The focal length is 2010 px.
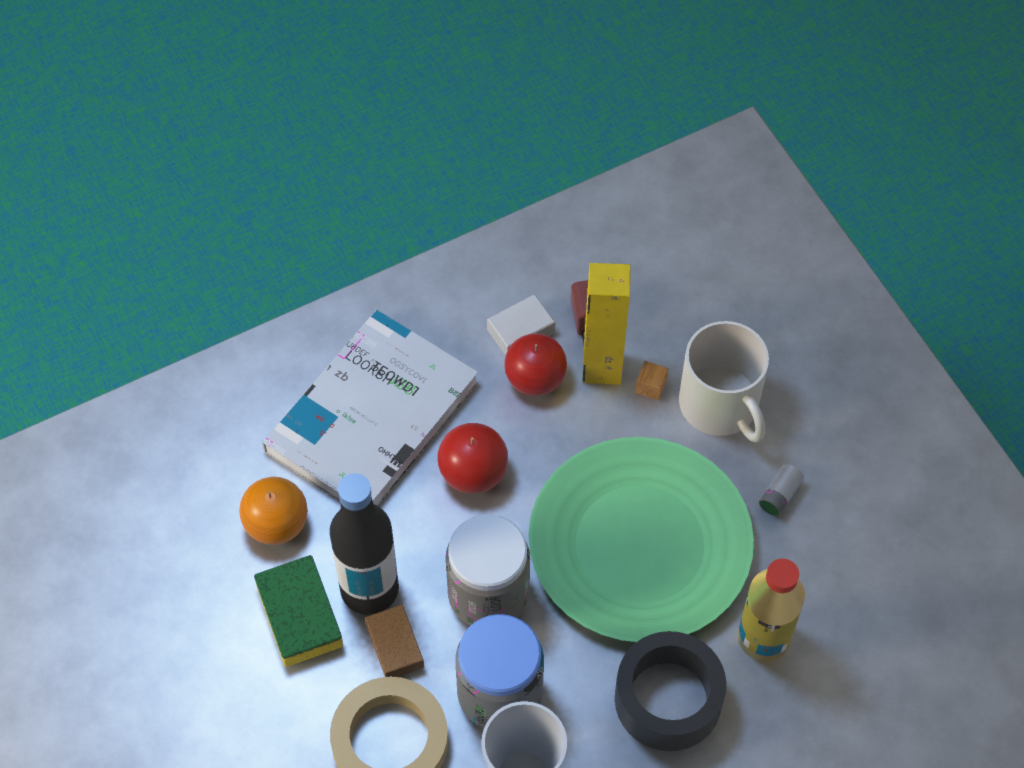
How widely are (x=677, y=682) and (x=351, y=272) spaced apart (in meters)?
1.298

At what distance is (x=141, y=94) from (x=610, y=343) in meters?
1.473

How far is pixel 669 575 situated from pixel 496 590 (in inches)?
8.06

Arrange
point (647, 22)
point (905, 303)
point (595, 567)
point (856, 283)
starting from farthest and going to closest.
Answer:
point (647, 22)
point (905, 303)
point (856, 283)
point (595, 567)

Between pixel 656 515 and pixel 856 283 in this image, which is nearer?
pixel 656 515

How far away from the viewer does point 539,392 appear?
2.117m

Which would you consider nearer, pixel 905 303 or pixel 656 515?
pixel 656 515

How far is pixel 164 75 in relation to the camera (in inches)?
130.41

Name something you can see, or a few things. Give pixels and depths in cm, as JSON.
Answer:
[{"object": "jar", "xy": [487, 569], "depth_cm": 193.0}]

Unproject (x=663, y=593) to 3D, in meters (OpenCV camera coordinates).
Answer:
(0.154, 0.212, 2.033)

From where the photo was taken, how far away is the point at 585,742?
1.962 meters

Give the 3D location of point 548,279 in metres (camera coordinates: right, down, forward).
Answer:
(0.040, -0.116, 2.219)

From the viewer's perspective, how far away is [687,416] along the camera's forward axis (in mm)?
2127

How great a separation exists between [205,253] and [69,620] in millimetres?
1207

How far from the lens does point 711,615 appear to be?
2006 mm

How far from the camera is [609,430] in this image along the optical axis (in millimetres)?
2128

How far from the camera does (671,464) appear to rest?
209.3 centimetres

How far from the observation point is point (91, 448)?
211.6cm
